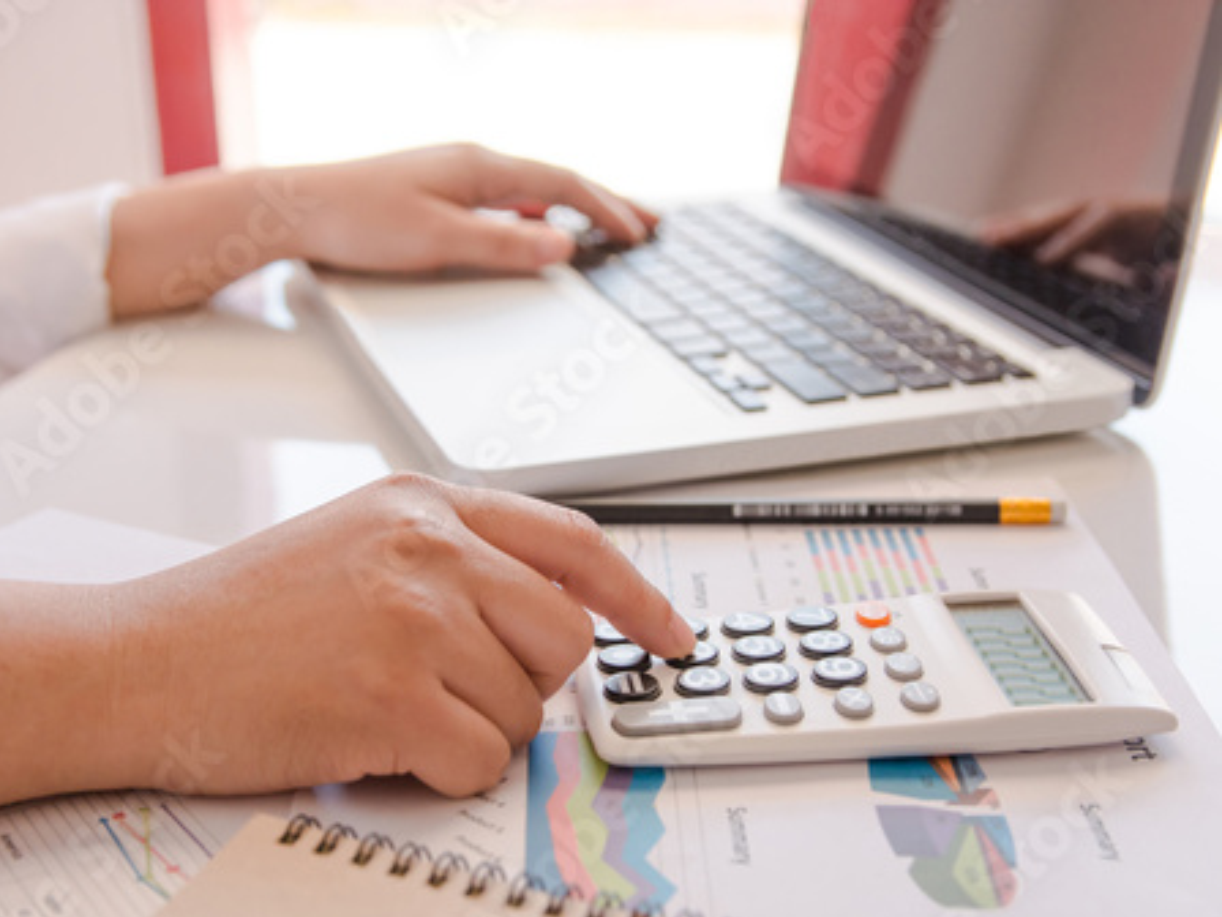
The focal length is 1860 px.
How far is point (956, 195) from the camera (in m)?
0.64
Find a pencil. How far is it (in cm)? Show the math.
Location: (827, 508)
Edges: (560, 503), (1062, 514)
Size in pixels = √((1062 − 560)² + (514 − 503)²) = 502 px
Physical size ≈ 13.8 cm
Depth = focal length × physical size ÷ size in pixels = 1860 × 13.8 ÷ 502 = 51.1 cm
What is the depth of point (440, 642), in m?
0.41
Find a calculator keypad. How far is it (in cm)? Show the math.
Location: (765, 672)
Edges: (604, 686), (920, 659)
Size in pixels = √((920 − 604)² + (686 − 659)²) = 317 px
Physical size ≈ 7.3 cm
Depth = focal length × physical size ÷ size in pixels = 1860 × 7.3 ÷ 317 = 42.8 cm
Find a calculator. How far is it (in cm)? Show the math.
Location: (874, 683)
Edges: (579, 700), (1141, 672)
Size in pixels = √((1141 − 579)² + (700 − 672)²) = 563 px
Physical size ≈ 12.9 cm
Depth = focal length × physical size ÷ size in pixels = 1860 × 12.9 ÷ 563 = 42.6 cm
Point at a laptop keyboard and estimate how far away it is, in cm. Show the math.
Location: (784, 315)
Edges: (587, 266), (1029, 375)
Size in pixels = √((1029 − 587)² + (375 − 266)²) = 455 px
Physical size ≈ 14.5 cm
Depth = focal length × physical size ÷ size in pixels = 1860 × 14.5 ÷ 455 = 59.3 cm
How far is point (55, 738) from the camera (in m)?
0.41
